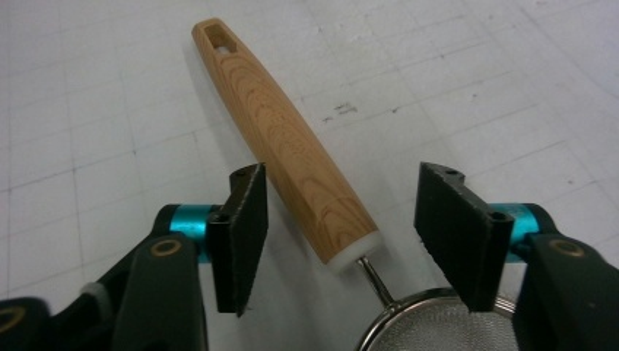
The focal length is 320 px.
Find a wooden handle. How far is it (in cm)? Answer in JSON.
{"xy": [317, 193], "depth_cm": 10.0}
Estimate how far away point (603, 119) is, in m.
0.137
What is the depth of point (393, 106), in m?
0.139
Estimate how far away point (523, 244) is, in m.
0.070
